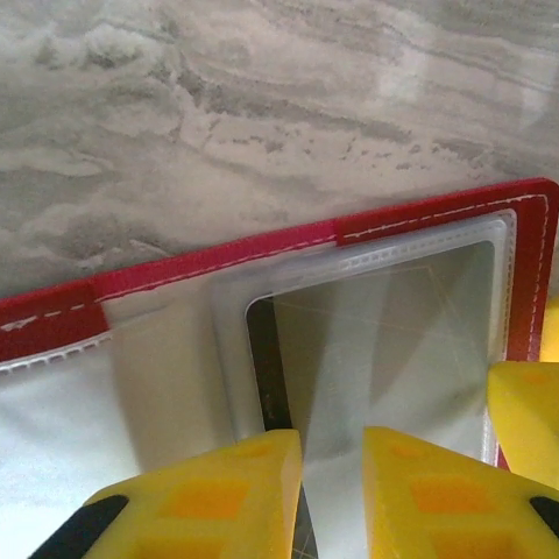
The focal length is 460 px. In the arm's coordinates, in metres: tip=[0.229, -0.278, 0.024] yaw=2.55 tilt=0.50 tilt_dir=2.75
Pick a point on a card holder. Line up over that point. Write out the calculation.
Card holder: at (531, 268)
Going straight down, the gripper lands at: (318, 440)
Offset right in the image ≈ 0.060 m
Offset up in the image ≈ 0.028 m
Image right, in the arm's axes = (cos(yaw), sin(yaw)) = (cos(2.55), sin(2.55)) = (-0.830, 0.558)
Image up, in the arm's axes = (-sin(yaw), cos(yaw)) = (-0.558, -0.830)
Move = offset right * image right + offset up * image up = 0.060 * (-0.830, 0.558) + 0.028 * (-0.558, -0.830) = (-0.065, 0.010) m
Goal = tip + move = (0.229, -0.278) + (-0.065, 0.010) = (0.164, -0.268) m
Distance to move = sqrt((-0.065)^2 + 0.010^2) = 0.066 m
Already lined up (within 0.02 m)? 0.066 >= 0.02, so no
